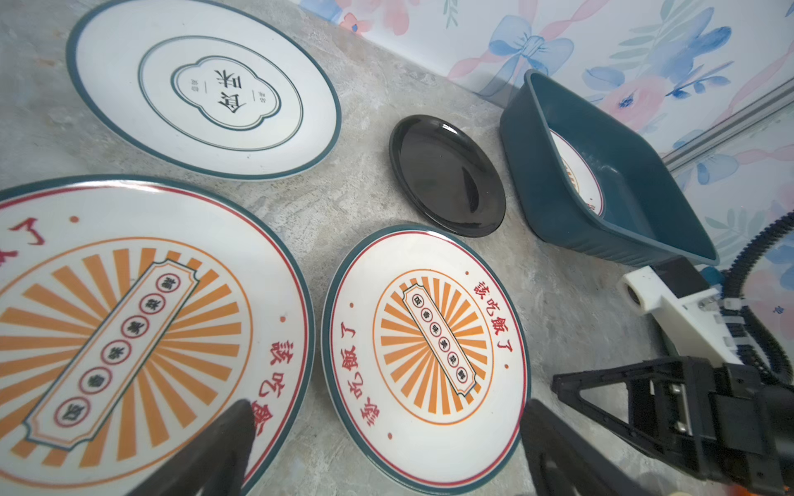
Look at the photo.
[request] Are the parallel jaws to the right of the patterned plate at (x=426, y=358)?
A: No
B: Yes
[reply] A: No
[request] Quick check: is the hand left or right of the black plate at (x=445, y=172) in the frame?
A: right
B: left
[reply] B: left
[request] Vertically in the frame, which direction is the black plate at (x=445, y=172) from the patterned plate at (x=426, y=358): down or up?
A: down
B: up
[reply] B: up
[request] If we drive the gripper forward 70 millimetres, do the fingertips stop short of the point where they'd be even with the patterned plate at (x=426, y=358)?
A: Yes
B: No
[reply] A: Yes
